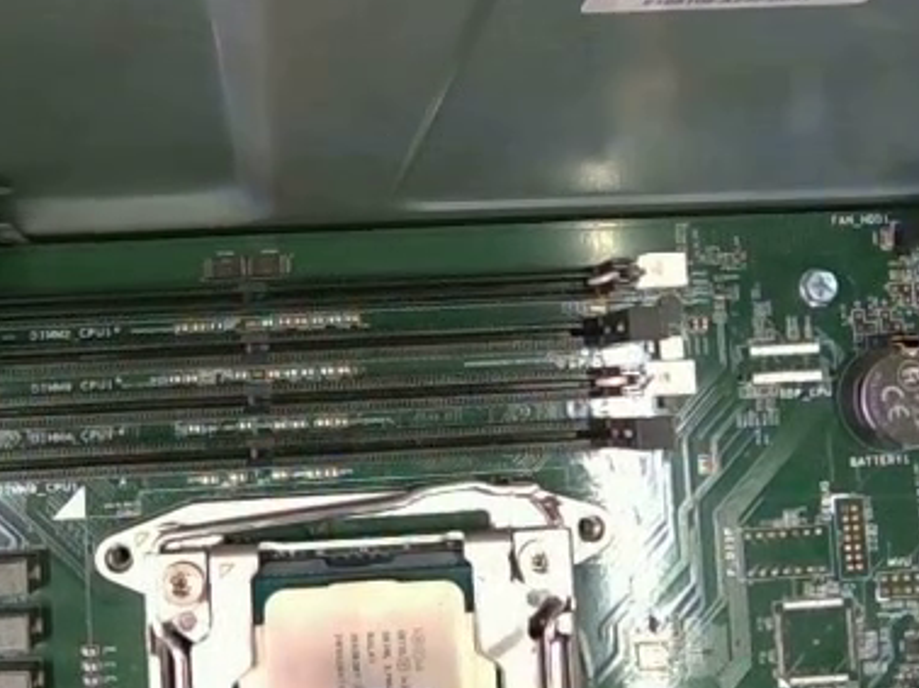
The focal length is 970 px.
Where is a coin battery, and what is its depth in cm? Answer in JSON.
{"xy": [893, 390], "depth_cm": 19.3}
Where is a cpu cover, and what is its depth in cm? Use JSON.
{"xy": [188, 681], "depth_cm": 18.3}
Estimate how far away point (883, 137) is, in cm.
15.7
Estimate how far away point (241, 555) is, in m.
0.184
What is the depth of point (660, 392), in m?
0.180
